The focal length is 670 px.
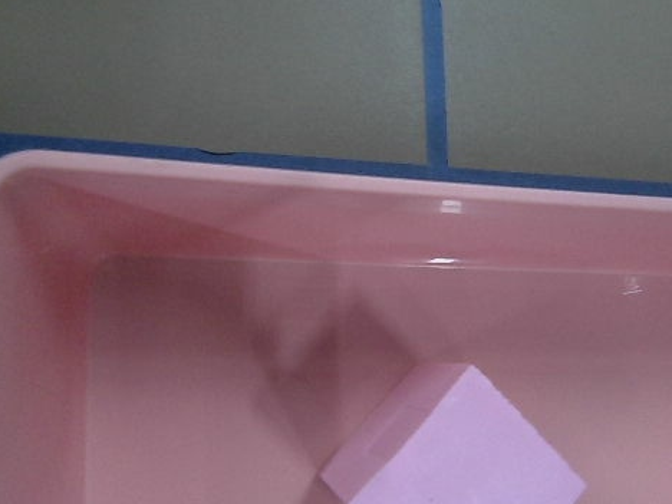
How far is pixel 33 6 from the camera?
0.906 ft

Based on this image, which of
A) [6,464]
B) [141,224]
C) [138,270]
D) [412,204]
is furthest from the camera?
[138,270]

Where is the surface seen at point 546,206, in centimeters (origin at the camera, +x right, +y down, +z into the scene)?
(6.4, -1.4, 20.0)

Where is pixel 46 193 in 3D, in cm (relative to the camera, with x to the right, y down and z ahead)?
(-7.8, -1.6, 18.8)

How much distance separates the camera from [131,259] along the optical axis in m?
0.268

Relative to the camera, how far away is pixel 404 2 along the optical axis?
0.308 metres

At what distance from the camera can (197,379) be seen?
10.48 inches

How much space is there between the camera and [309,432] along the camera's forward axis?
271mm

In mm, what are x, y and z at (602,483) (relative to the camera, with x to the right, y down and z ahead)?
(122, 106, 293)

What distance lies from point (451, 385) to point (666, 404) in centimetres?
14.3

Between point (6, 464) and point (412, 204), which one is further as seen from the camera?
point (412, 204)

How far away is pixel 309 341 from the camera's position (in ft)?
0.909

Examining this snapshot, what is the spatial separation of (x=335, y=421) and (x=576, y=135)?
0.176 m

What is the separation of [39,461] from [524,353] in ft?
0.647

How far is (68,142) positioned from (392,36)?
0.475 feet

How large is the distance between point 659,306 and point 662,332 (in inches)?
0.49

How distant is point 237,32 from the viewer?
0.955 feet

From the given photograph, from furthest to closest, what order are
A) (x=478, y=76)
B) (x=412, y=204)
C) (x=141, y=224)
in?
(x=478, y=76), (x=141, y=224), (x=412, y=204)

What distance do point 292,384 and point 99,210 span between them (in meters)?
0.107

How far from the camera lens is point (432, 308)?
0.289 metres

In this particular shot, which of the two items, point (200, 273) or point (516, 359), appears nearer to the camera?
point (200, 273)

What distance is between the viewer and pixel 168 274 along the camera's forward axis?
26.9 centimetres

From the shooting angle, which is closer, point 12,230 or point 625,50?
point 12,230
